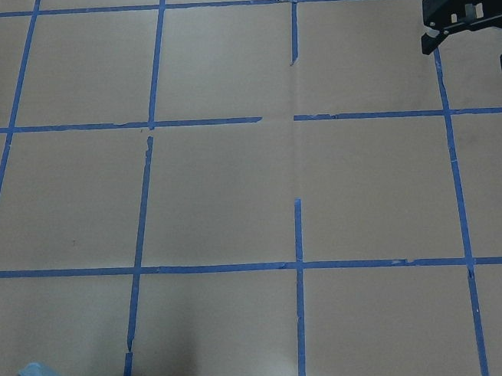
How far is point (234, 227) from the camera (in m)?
0.81
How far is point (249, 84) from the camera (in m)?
0.91
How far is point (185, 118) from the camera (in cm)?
89.9
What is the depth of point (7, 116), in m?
0.91
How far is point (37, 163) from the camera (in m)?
0.87
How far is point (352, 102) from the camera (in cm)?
89.2
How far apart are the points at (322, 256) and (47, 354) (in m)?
0.41
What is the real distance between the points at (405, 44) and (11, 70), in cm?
69.7
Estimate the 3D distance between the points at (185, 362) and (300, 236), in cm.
23.7
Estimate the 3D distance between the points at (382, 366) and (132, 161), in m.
0.48
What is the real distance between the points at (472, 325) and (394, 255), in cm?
13.9
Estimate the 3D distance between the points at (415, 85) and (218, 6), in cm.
38.6
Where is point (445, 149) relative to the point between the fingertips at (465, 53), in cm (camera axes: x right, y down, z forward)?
7.0, 11.1, 30.0
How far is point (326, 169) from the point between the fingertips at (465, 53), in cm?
34.7
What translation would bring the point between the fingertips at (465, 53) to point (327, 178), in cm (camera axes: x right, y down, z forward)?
-11.8, 15.6, 28.9
